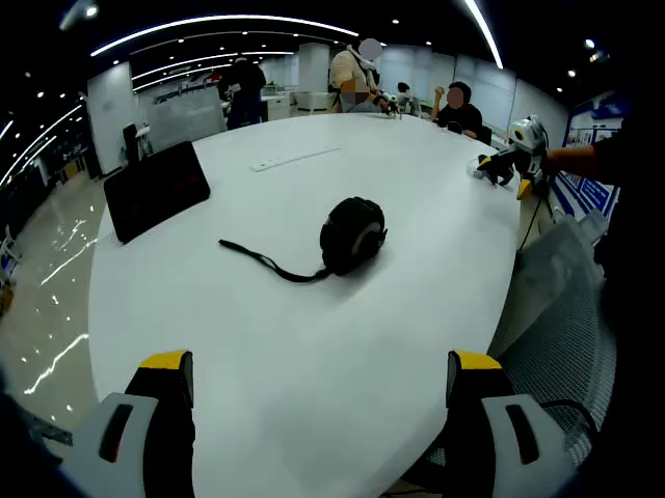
How far is point (209,165) from me, looking through this camera? Measure in mm.
Answer:
about 573 millimetres
How big is the depth gap between point (263,322) and point (368,422)? Measure in mm.
Answer:
about 71 millimetres
At what distance from the camera does point (316,81) appear? Measure in mm.
Answer:
about 4690 millimetres
Need to know if point (209,378) is further from the camera than point (446,126).
Answer:
no
I need the actual distance from point (417,158) to point (209,378), not the on-screen one. Measure in mm.
Answer:
about 829 millimetres
